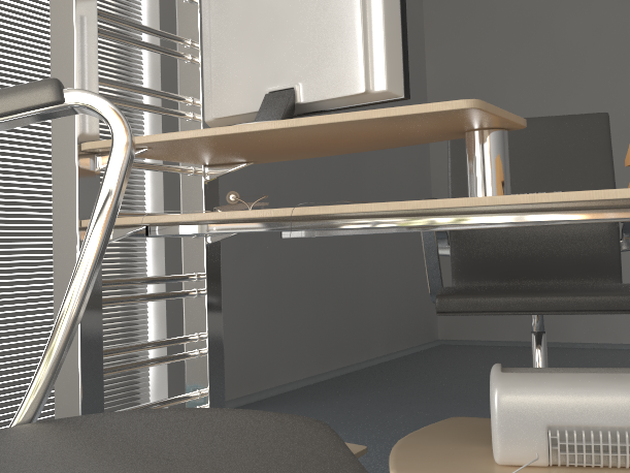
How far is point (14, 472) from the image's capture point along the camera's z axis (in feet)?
1.56

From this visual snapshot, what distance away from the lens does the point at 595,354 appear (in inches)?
217

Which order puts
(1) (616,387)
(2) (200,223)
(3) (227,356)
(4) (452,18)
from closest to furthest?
(1) (616,387)
(2) (200,223)
(3) (227,356)
(4) (452,18)

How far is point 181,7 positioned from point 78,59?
0.51 meters

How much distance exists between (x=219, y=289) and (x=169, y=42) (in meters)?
1.63

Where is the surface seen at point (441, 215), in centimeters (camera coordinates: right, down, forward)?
(23, -4, 170)

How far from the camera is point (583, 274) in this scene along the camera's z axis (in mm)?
2746

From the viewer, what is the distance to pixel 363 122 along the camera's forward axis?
1.59 meters

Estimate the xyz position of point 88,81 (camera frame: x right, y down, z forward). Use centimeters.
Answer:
(-48, -33, 189)

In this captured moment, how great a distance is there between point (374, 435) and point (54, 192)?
5.85 feet

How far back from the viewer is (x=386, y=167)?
221 inches

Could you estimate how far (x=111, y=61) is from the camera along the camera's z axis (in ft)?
11.1

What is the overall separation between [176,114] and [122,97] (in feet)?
4.30

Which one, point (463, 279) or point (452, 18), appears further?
point (452, 18)

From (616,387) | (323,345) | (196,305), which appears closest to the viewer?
(616,387)

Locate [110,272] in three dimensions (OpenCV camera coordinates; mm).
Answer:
(-757, 132, 3360)

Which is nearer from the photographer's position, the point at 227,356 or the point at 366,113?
the point at 366,113

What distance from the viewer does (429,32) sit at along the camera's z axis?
20.7ft

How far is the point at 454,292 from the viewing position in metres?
2.35

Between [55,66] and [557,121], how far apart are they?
1616 mm

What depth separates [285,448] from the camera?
20.8 inches

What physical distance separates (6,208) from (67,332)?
2.40m
